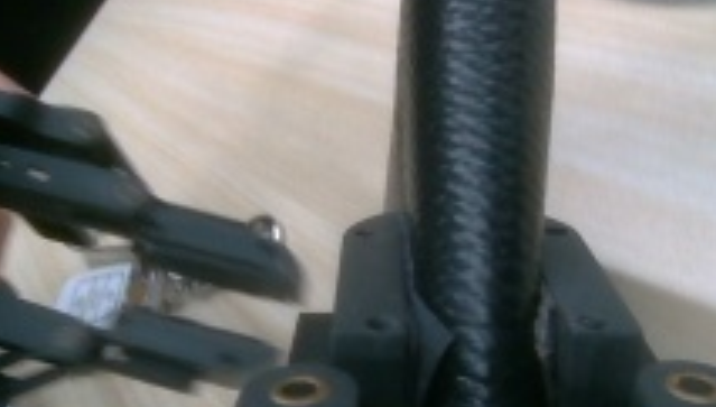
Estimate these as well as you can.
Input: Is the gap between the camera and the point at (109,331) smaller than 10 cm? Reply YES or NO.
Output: NO
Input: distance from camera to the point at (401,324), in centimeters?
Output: I'd estimate 7.7 cm.
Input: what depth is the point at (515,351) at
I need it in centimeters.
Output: I'd say 7.9 cm.
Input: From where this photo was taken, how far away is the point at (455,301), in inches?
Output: The depth is 3.2 in.
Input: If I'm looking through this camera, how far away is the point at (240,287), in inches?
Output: Estimated at 7.1 in.
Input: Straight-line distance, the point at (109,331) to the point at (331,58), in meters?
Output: It's about 0.155 m.
